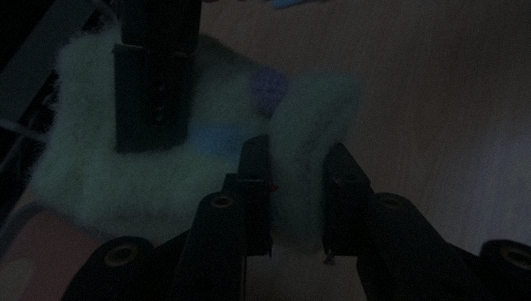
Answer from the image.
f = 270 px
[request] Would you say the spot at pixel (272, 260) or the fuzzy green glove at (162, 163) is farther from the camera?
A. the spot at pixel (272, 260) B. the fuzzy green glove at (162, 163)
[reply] A
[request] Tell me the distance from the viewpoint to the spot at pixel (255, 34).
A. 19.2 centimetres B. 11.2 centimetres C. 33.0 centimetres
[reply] C
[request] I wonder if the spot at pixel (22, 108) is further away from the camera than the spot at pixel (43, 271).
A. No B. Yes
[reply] B
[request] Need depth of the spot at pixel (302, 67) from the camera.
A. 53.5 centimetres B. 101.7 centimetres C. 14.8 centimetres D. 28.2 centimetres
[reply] D
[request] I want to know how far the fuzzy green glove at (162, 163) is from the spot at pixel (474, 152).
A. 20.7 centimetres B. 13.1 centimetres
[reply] A
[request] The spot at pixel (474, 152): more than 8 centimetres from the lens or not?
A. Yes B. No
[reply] A
